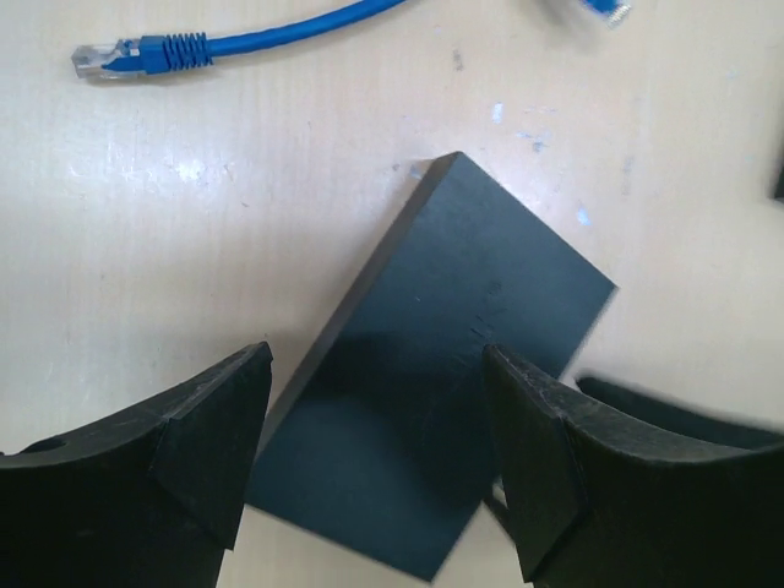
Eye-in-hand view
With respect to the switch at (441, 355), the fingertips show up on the left side of the frame.
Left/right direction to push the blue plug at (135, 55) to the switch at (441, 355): right.
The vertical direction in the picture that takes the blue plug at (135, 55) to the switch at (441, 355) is down.
